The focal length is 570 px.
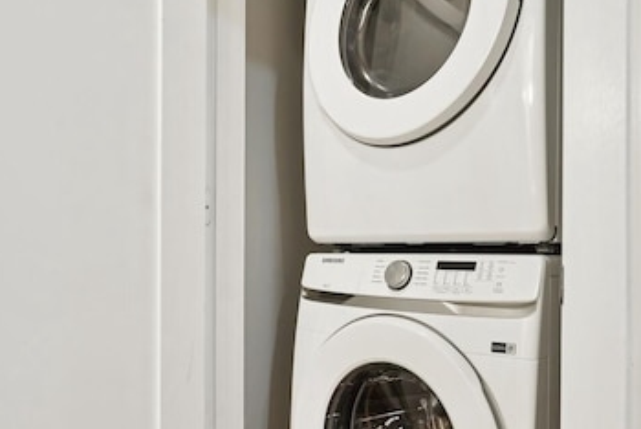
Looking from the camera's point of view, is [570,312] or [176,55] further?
[176,55]

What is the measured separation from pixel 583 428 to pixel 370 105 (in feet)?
2.40

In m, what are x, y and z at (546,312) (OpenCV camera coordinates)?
(0.39, 0.17, 0.92)

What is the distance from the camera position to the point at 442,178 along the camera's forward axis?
1.08 m

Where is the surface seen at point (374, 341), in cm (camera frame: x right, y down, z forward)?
(11, 25, 111)

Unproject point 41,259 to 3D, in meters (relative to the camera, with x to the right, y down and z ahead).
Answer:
(-0.40, 0.07, 0.89)

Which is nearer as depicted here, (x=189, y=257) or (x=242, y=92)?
(x=189, y=257)

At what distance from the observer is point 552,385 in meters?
0.91

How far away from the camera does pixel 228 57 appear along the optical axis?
1344 mm

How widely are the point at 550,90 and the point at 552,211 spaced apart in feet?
0.69

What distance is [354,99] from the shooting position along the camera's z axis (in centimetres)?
121

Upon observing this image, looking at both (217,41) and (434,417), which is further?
(217,41)

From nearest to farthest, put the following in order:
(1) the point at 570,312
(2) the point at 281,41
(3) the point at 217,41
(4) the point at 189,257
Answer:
(1) the point at 570,312, (4) the point at 189,257, (3) the point at 217,41, (2) the point at 281,41

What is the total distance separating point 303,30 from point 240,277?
773 millimetres

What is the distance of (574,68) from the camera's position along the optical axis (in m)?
0.80

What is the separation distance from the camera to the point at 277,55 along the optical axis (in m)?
1.62

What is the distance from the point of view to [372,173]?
1.20 meters

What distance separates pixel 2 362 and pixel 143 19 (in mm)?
588

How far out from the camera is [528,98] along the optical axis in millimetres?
956

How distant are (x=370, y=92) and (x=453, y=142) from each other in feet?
0.91

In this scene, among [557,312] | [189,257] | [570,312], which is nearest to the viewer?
[570,312]

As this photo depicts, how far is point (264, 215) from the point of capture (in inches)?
61.5

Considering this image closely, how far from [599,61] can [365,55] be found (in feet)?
2.07
